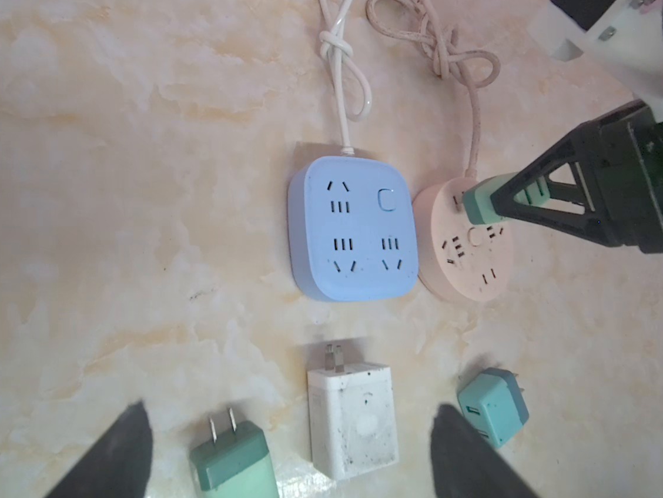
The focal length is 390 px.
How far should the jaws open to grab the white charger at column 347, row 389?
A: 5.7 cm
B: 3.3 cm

A

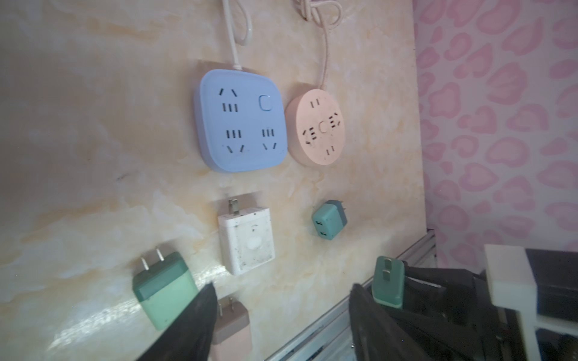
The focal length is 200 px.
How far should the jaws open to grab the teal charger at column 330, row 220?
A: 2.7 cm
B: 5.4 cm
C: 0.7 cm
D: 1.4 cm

B

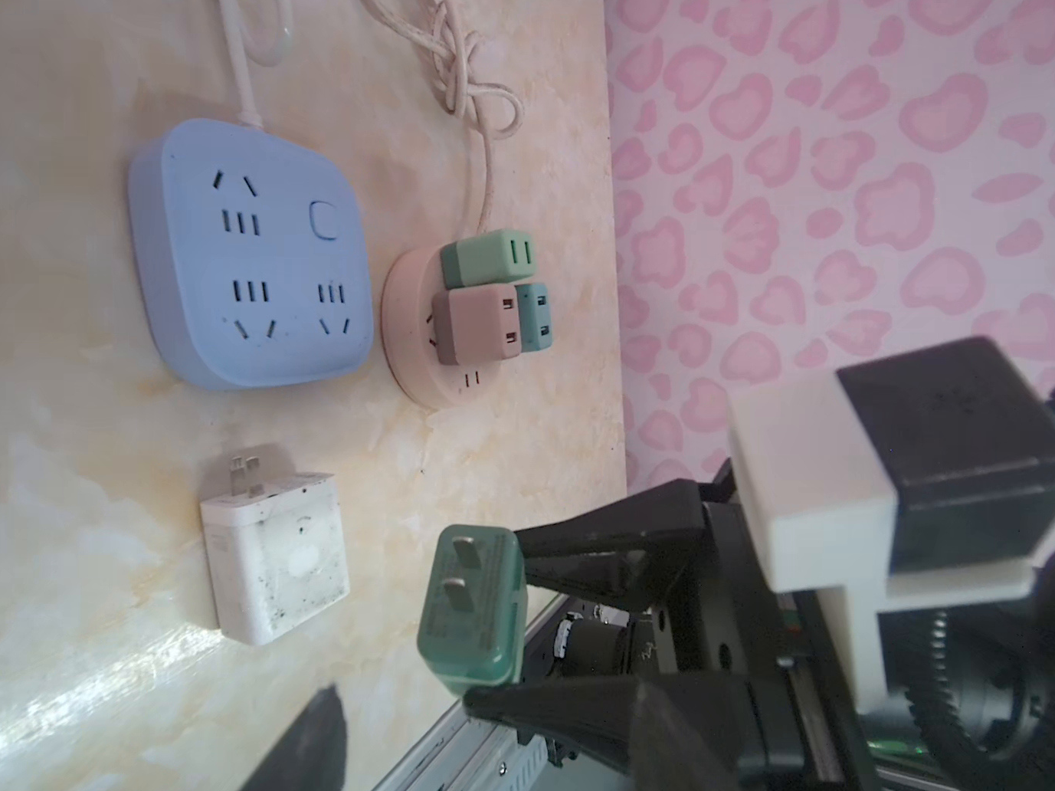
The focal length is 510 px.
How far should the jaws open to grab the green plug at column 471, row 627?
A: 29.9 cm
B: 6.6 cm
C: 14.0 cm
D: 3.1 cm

D

